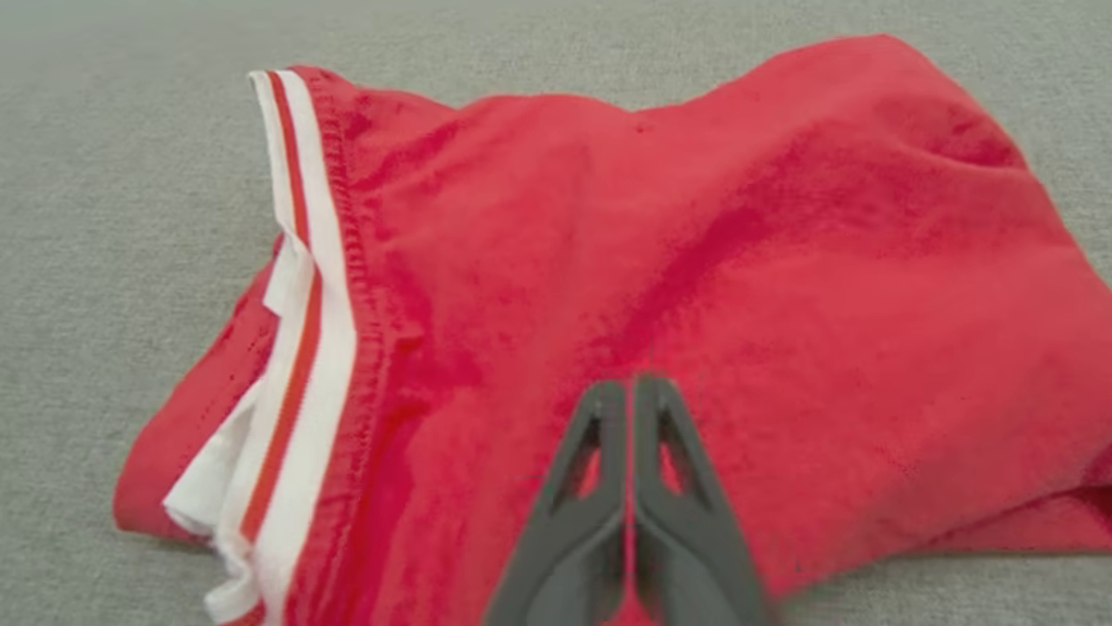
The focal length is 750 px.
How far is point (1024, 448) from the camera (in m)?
0.133
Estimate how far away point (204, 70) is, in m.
0.350
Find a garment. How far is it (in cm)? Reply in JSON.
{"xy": [780, 240], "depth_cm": 16.4}
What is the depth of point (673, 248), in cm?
15.4
